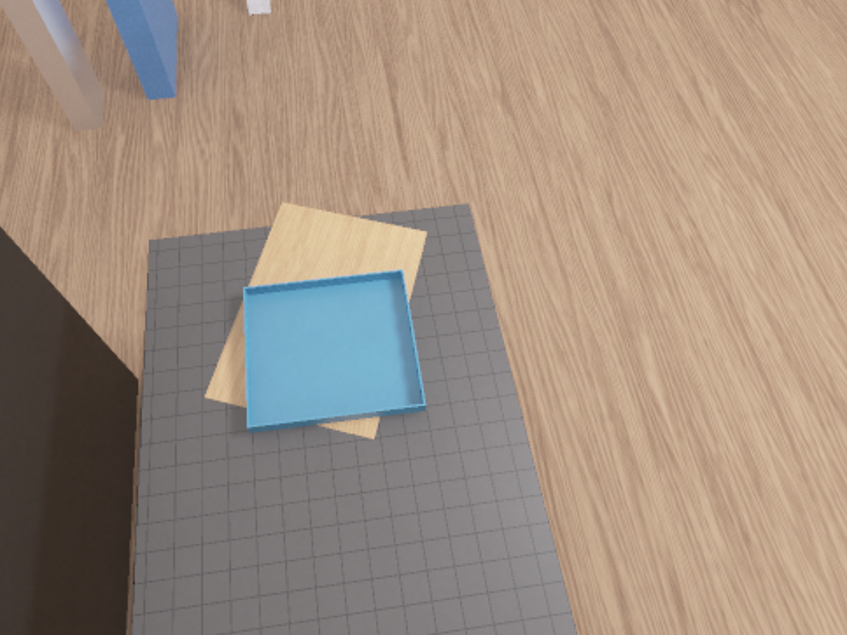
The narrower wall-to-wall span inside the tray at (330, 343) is 8.9 inches.
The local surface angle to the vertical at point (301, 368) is 90°.
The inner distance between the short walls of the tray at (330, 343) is 10.0 inches.
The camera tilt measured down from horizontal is 64°.
